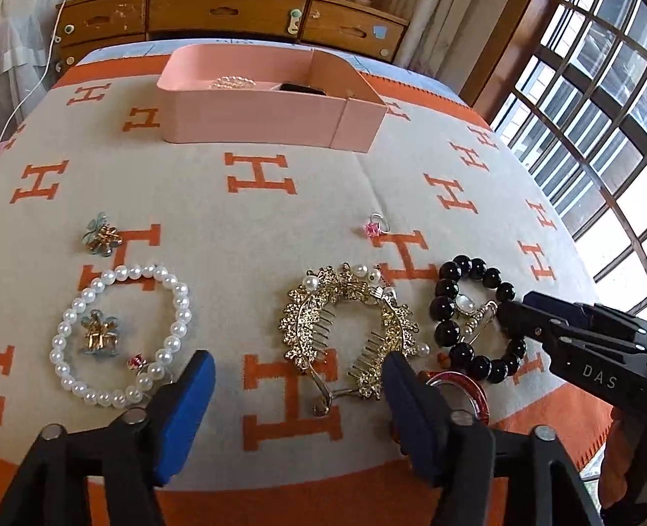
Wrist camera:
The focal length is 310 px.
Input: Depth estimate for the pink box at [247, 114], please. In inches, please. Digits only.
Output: 7.9
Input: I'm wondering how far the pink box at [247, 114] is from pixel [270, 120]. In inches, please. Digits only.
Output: 0.7
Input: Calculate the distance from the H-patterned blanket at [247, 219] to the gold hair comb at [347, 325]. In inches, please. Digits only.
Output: 3.3
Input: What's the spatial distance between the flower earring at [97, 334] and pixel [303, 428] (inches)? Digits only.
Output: 4.0
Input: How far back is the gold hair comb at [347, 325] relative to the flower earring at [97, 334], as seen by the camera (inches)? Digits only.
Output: 2.1
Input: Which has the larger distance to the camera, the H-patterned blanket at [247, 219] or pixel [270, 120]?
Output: pixel [270, 120]
